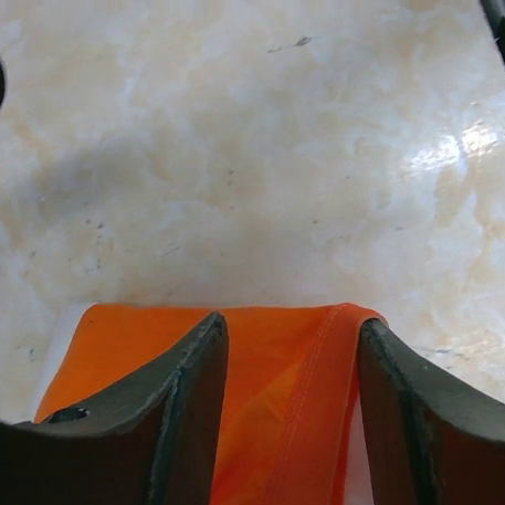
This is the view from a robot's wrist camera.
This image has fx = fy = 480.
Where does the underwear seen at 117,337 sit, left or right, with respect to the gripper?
left
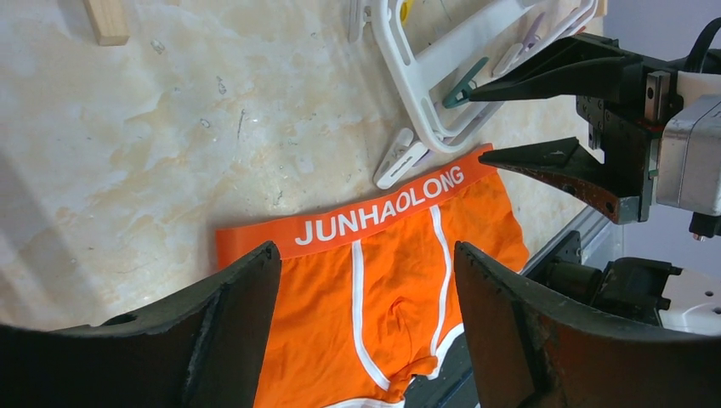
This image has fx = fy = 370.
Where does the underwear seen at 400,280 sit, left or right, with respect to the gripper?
right
